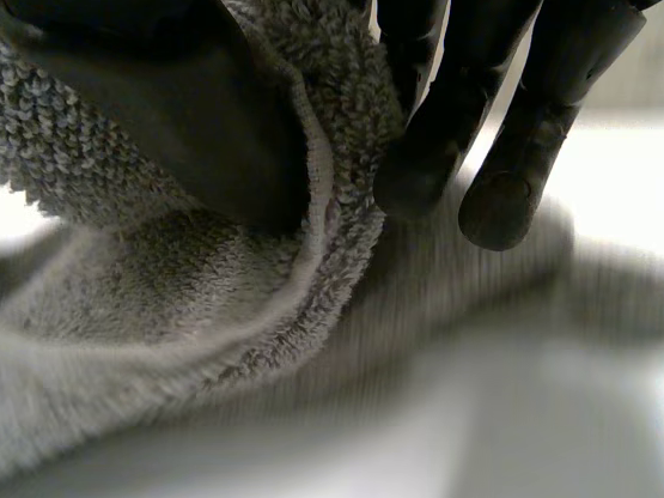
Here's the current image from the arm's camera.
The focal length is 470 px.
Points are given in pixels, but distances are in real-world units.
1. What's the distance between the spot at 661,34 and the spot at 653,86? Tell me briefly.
Roughly 5.8 centimetres.
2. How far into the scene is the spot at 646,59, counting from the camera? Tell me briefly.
Looks like 54.2 centimetres.
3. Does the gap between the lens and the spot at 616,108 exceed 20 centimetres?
Yes.
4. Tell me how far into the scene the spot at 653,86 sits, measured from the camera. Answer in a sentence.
I'd say 54.9 centimetres.
